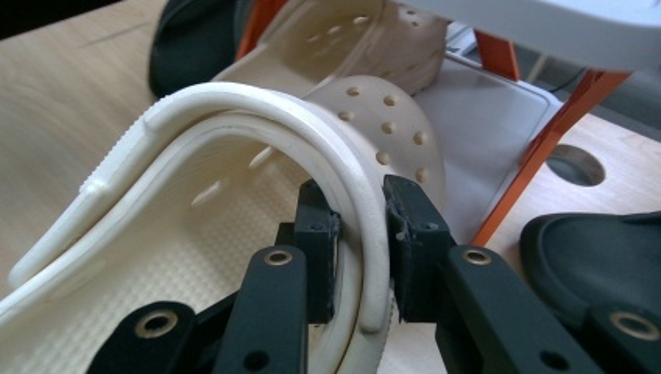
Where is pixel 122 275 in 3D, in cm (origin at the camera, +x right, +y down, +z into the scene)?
(-9.9, 4.2, 16.1)

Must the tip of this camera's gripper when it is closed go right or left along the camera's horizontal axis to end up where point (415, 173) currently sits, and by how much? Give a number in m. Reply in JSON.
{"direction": "right", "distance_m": 0.037}

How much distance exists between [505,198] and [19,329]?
238mm

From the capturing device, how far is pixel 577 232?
0.218 metres

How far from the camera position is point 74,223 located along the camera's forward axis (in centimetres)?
12.9

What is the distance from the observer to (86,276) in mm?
144

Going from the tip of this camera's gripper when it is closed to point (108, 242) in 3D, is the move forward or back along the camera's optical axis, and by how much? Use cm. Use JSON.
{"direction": "forward", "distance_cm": 2.4}

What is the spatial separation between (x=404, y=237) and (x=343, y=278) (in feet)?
0.071

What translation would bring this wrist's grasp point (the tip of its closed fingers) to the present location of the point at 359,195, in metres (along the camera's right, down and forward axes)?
(-0.001, -0.006, -0.022)

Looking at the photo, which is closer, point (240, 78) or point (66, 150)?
point (240, 78)

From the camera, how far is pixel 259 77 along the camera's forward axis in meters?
0.266

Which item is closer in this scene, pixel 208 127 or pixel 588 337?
pixel 588 337

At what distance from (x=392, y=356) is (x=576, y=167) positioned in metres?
0.253

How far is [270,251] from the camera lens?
7.6 centimetres

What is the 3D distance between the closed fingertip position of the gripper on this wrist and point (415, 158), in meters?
0.082

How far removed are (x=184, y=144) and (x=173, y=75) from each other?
0.216 m

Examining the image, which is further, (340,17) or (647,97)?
(647,97)

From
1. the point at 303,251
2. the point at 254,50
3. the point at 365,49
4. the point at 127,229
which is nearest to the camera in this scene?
the point at 303,251

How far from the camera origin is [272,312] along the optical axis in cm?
5.8

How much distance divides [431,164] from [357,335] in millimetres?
118

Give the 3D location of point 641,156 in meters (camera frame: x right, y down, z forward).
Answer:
(0.283, -0.028, 0.304)

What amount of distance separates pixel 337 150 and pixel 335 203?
0.015m

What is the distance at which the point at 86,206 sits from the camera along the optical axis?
124mm

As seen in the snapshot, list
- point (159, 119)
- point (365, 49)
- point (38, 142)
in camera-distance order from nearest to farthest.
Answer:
point (159, 119), point (365, 49), point (38, 142)

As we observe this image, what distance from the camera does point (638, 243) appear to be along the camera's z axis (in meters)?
0.214

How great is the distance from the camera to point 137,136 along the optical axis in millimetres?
120

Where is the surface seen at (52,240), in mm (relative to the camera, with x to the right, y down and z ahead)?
(-110, 21, 133)
